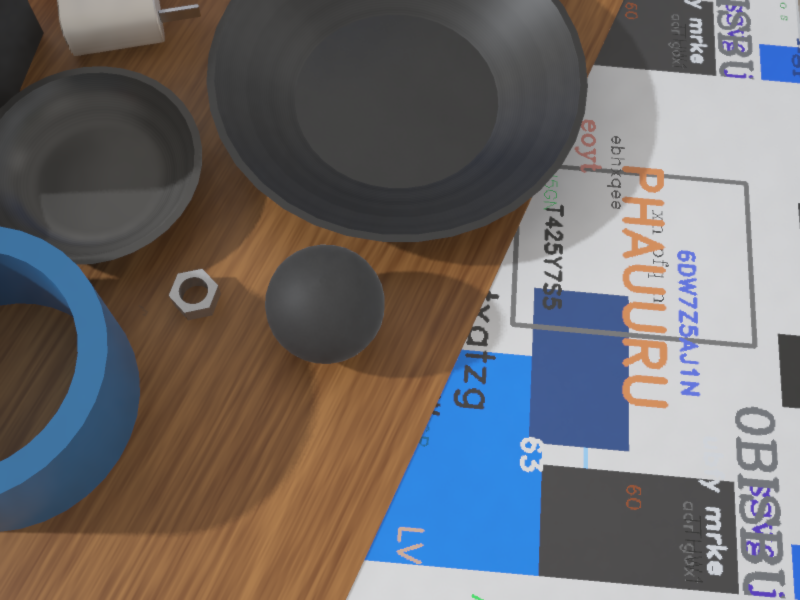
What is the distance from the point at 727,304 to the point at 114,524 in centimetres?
24.3

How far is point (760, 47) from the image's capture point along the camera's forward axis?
423 mm

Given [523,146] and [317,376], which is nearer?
[317,376]

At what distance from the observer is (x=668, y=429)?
1.176 feet

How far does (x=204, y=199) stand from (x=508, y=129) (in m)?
0.13

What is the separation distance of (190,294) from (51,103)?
0.10m

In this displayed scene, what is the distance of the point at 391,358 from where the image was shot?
365 mm

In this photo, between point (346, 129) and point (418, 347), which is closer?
point (418, 347)

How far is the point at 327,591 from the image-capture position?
33.3 cm

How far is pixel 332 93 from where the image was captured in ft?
1.32

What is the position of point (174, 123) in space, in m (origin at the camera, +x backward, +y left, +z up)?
(-0.385, 0.089, 0.070)

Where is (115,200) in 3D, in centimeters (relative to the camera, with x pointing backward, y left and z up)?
(-38.1, 11.2, 3.9)

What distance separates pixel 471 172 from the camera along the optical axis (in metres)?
0.39

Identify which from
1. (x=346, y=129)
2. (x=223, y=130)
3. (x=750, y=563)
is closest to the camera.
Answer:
(x=750, y=563)

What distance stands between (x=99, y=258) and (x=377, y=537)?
0.14 m

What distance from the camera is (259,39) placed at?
0.40 meters

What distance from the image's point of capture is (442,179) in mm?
389
